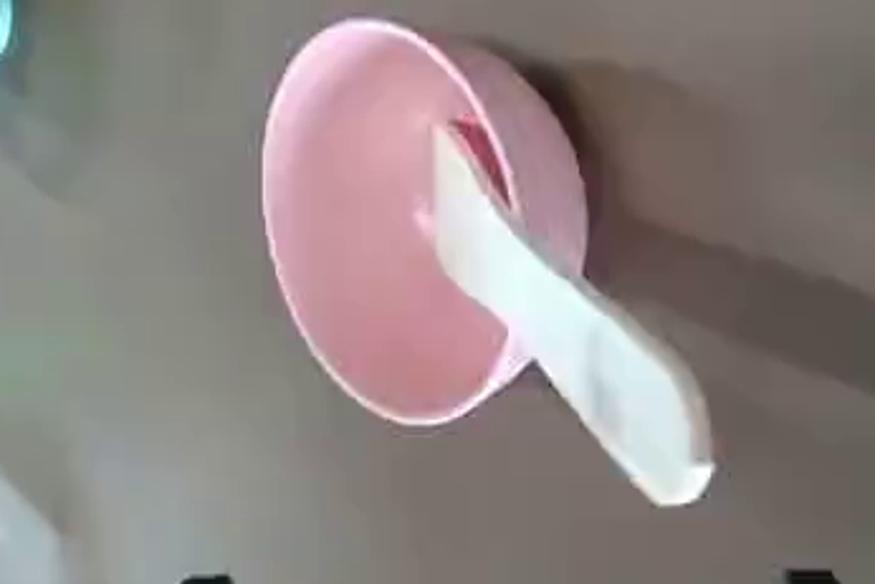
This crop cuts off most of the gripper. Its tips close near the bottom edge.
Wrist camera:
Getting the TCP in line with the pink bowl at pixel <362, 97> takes 6 centimeters left and 8 centimeters up.
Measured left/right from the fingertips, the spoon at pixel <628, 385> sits 2 centimeters right.
